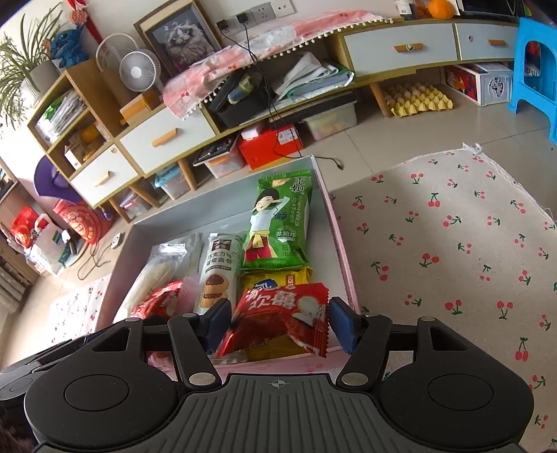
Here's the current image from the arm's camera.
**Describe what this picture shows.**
A black two-fingered gripper is in front of an open box of colourful packets, with a kitchen-like room of cabinets, fans and containers behind it.

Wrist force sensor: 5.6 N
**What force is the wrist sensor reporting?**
5.6 N

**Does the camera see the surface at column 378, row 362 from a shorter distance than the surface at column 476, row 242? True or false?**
True

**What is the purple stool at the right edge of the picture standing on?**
The stool is blue, and it's on the floor.

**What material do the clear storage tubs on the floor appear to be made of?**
Plastic

